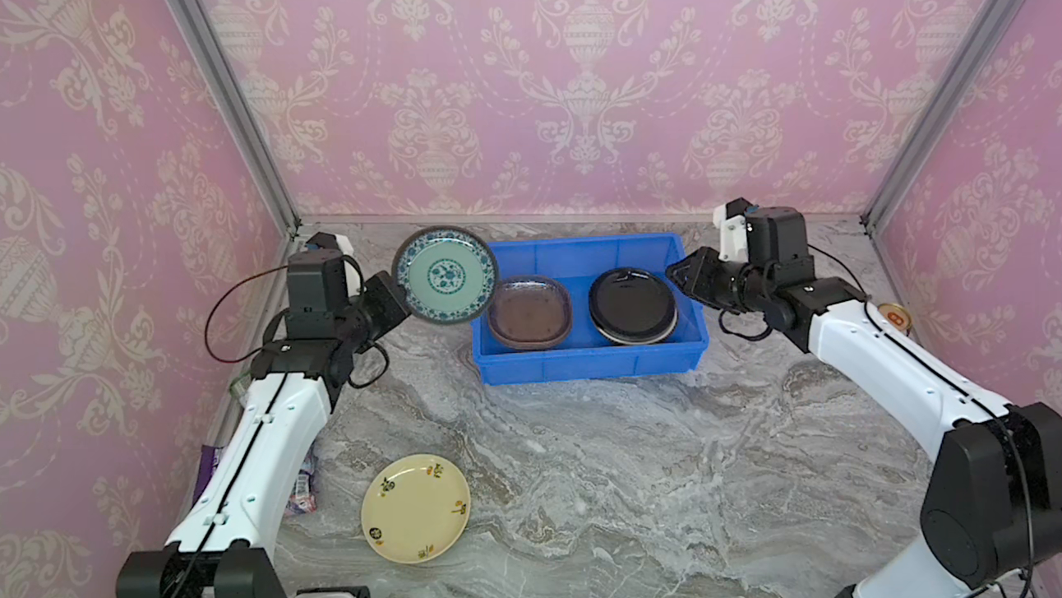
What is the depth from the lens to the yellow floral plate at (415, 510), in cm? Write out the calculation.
Physical span ≈ 15.3 cm
Opposite edges: (415, 453), (415, 566)
Span in pixels = 566 − 453 = 113 px
Focal length ≈ 610 px
Depth = focal length × physical span / span in pixels = 610 × 15.3 / 113 = 82.6 cm
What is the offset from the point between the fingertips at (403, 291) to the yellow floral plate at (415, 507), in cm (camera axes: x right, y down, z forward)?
1.4, 30.8, 1.7
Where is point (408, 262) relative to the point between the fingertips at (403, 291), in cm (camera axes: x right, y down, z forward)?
0.2, -4.1, 2.1
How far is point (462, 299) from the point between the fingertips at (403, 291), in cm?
8.3
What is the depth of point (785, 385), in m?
0.996
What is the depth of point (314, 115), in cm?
108.4
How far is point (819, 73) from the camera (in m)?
1.015
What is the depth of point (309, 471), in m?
0.889
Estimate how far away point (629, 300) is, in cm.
106.0
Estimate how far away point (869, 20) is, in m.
0.946
